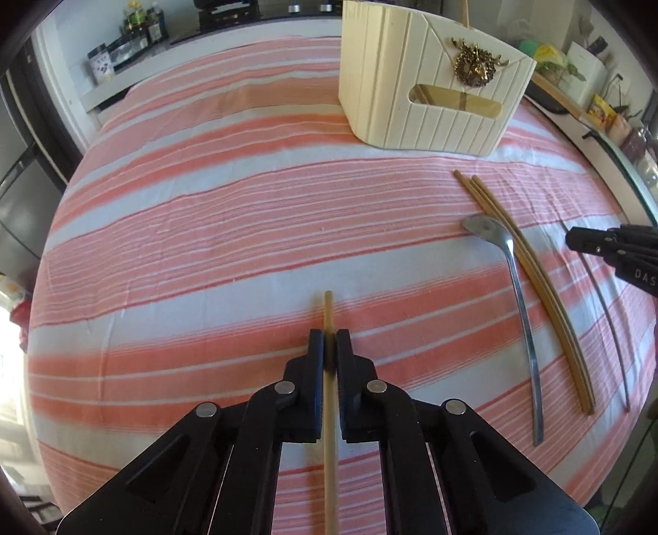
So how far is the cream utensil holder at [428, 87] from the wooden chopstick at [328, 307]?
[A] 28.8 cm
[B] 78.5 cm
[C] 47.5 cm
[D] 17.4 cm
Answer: D
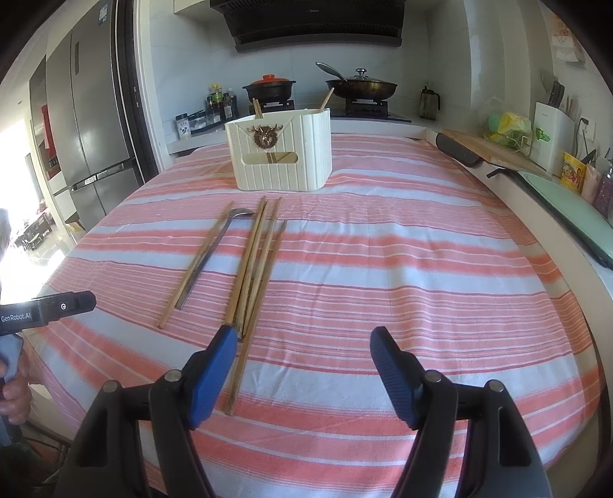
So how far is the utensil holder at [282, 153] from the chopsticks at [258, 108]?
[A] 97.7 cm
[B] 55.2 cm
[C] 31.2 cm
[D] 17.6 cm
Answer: D
